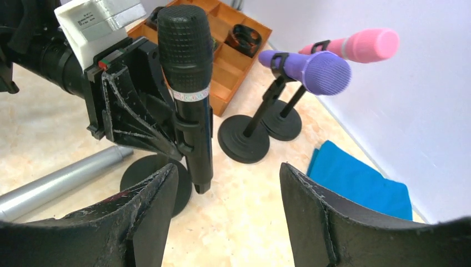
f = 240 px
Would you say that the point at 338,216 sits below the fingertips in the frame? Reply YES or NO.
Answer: YES.
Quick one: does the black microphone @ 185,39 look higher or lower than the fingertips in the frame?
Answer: Higher.
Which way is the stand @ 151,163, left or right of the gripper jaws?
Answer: Left.
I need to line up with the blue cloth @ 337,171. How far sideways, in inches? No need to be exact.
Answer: 9 in to the right.
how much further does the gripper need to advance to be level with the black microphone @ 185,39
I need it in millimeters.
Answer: 89 mm.
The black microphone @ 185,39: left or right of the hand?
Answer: Left.
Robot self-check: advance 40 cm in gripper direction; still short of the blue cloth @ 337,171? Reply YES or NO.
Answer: NO.
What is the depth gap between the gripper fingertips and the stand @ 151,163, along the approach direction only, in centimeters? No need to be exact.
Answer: 14 cm.
